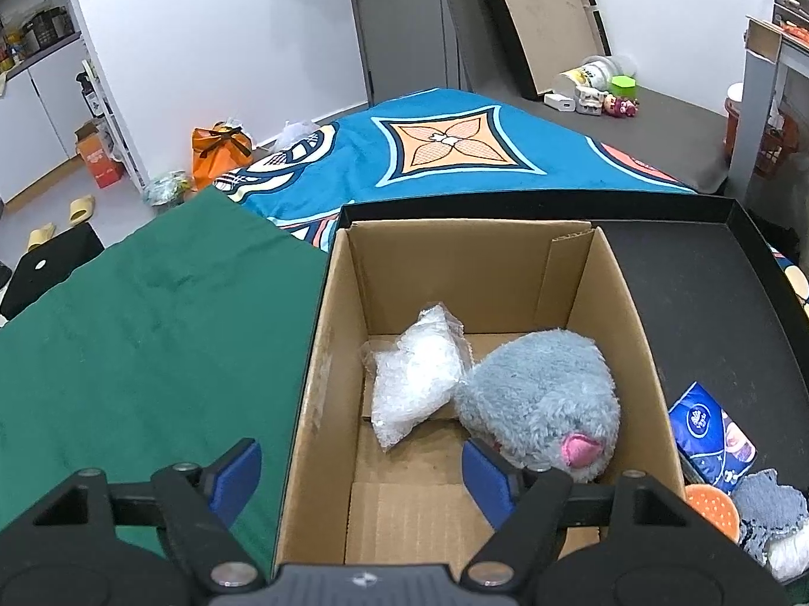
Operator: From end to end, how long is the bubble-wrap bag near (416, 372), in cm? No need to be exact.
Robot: Approximately 6 cm
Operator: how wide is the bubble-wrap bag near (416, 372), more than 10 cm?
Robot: No
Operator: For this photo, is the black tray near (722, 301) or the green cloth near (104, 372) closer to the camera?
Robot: The black tray
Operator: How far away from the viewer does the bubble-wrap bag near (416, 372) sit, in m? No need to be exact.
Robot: Approximately 0.22 m
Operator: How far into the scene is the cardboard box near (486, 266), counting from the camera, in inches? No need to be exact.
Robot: Approximately 10 in
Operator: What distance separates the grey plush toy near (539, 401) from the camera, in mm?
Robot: Approximately 169 mm
